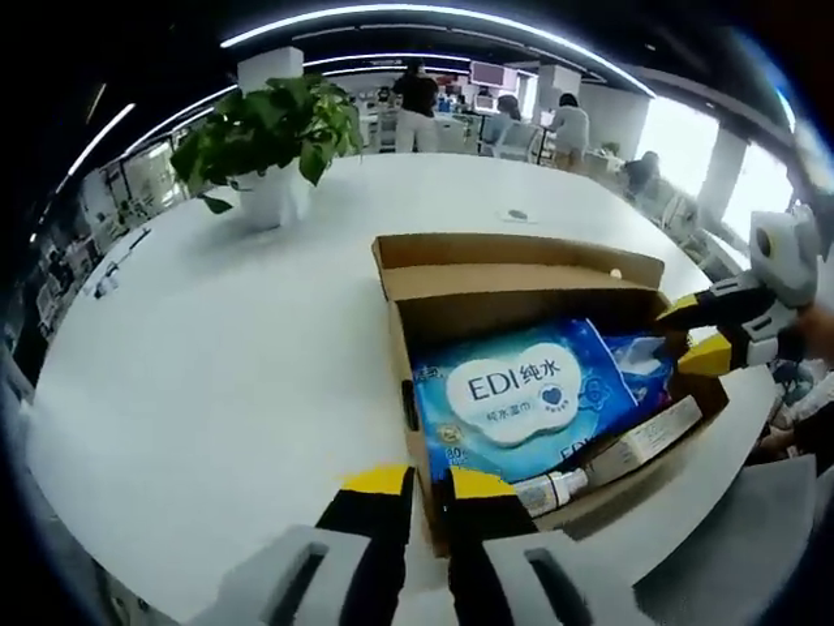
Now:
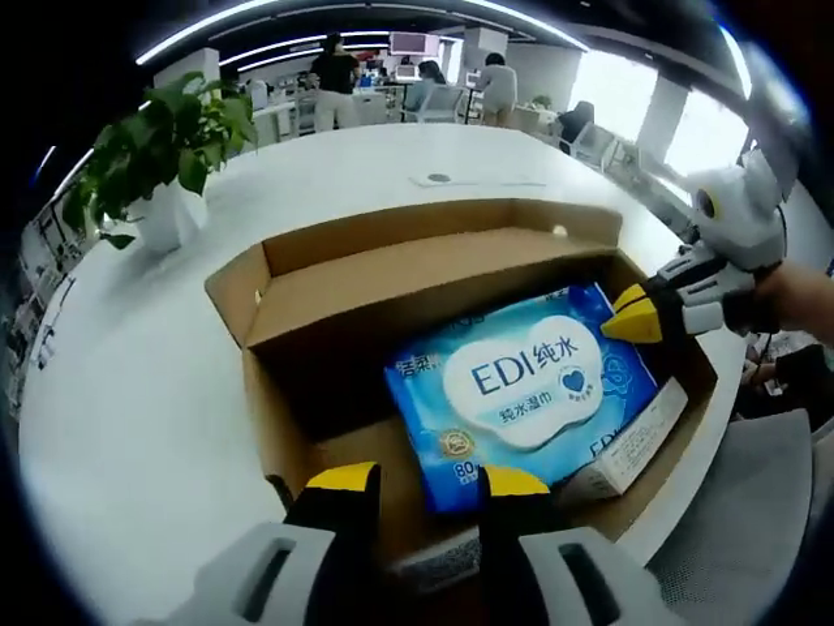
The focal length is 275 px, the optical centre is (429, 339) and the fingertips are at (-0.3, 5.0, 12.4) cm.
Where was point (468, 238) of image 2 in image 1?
[540, 267]
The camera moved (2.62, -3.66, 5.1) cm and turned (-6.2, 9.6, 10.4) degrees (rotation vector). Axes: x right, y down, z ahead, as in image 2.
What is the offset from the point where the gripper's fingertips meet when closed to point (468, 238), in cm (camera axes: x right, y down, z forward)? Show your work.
Match in image 1: (540, 267)
Lens distortion: too large to triangulate
Estimated depth: about 26.3 cm
Right of the camera: about 3.9 cm
Down from the camera: about -10.3 cm
From the fingertips = (right, down, depth) - fingertips = (3.9, -10.3, 26.3) - (-0.3, 5.0, 12.4) = (4.2, -15.3, 13.9) cm
Would the fingertips close on that exact spot? no
